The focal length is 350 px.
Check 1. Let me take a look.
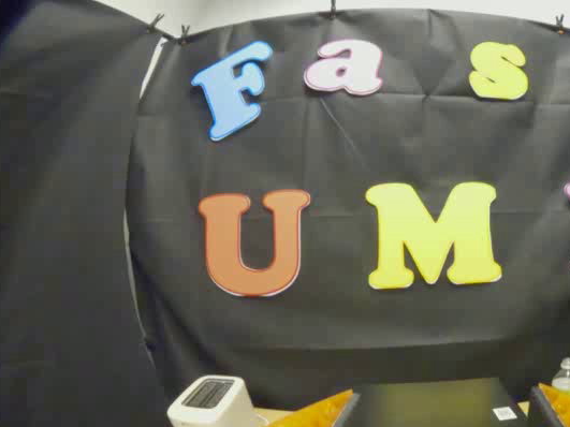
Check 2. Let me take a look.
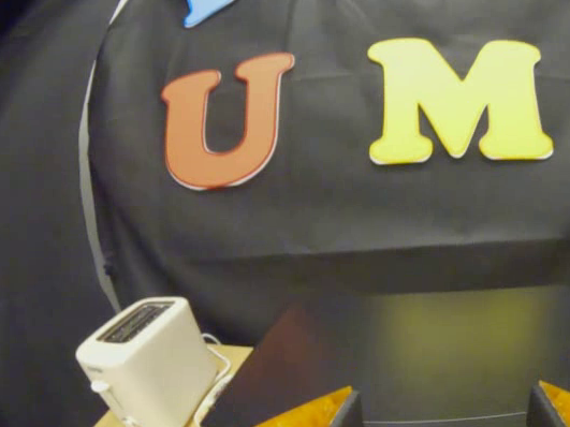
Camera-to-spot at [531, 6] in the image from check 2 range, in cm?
52.6 cm
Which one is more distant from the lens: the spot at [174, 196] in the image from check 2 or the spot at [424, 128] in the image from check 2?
The spot at [174, 196] in the image from check 2
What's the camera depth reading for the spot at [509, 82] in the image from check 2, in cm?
53.7 cm
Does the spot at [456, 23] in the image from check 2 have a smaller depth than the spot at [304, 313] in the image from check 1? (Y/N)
Y
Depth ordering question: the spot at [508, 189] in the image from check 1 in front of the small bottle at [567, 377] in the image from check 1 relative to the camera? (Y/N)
N
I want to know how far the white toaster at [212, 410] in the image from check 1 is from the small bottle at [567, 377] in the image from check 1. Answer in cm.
70.4 cm
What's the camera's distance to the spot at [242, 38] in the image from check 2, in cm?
72.5 cm
